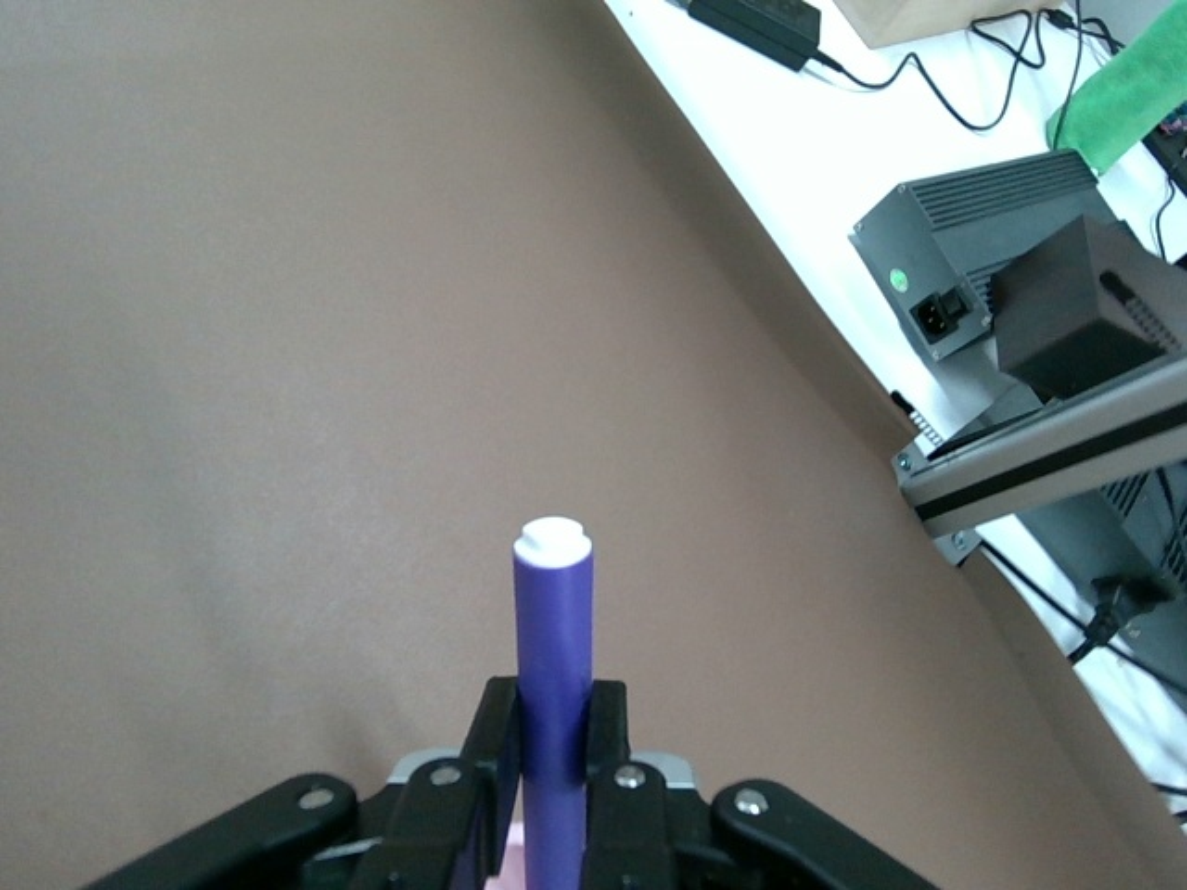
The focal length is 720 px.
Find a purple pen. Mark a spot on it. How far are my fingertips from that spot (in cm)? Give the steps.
Where the fingertips would meet: at (554, 724), depth ≈ 16.4 cm
Purple pen: at (553, 551), depth ≈ 13.8 cm
Forward = object depth - fingertip depth = 13.8 - 16.4 = -2.6 cm
Right of the fingertips ≈ 0.2 cm
Down from the fingertips ≈ -4.3 cm
Distance = sqrt(forward^2 + right^2 + down^2) = sqrt((-2.6)^2 + 0.2^2 + (-4.3)^2) = 5.0 cm
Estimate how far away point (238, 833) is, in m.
0.101
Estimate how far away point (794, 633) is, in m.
0.382
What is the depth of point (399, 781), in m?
0.122
